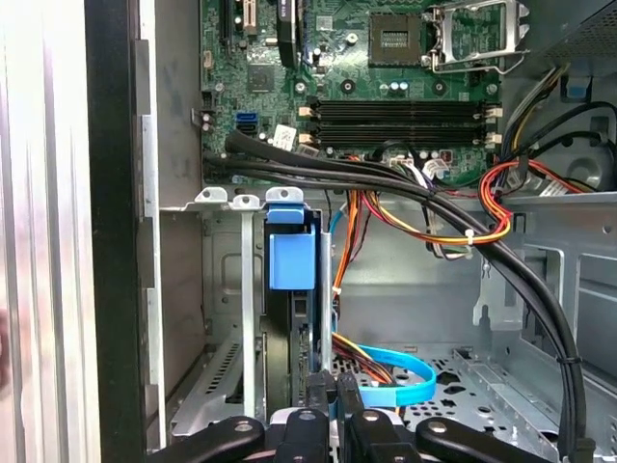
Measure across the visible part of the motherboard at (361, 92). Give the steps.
Physical span ≈ 24.2 cm
Endpoints: (201, 92), (498, 92)
Span in the image = 498 − 201 = 297 px
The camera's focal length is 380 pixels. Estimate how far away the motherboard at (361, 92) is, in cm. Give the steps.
Depth = focal length × physical span ÷ span in the image = 380 × 24.2 ÷ 297 = 31.0 cm
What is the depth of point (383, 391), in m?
0.156
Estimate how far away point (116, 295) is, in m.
0.164
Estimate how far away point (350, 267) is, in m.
0.340
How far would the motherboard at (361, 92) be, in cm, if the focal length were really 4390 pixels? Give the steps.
Depth = focal length × physical span ÷ span in the image = 4390 × 24.2 ÷ 297 = 357.7 cm
